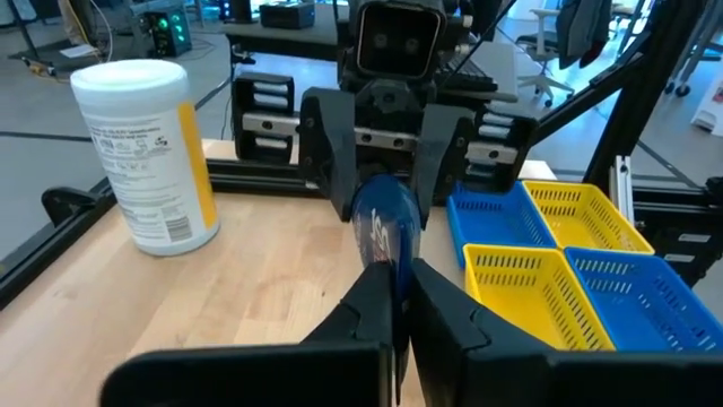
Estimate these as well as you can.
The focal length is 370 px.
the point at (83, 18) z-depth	351.4 cm
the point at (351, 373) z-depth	3.5 cm
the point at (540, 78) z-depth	333.5 cm
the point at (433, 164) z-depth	18.2 cm
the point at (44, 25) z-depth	397.0 cm
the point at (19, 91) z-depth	314.2 cm
